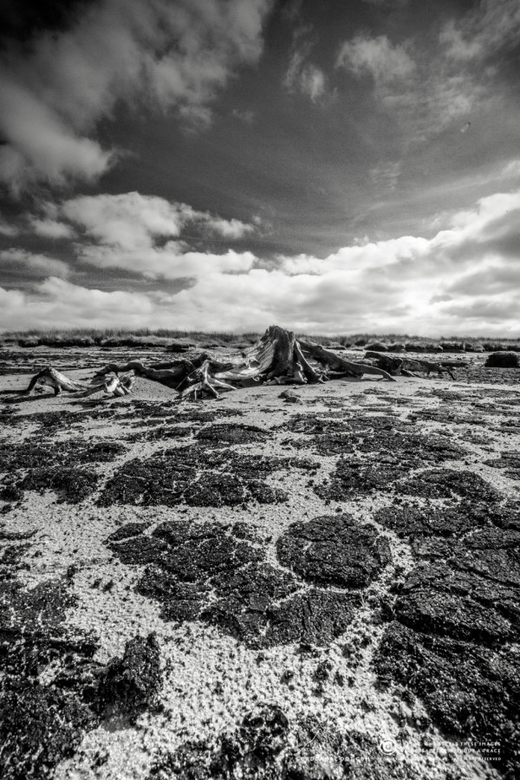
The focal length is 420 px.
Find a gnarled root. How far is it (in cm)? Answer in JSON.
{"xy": [53, 381], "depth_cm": 433.9}
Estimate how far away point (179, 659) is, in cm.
144.1
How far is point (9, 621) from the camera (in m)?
1.52
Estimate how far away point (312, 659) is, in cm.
143.2
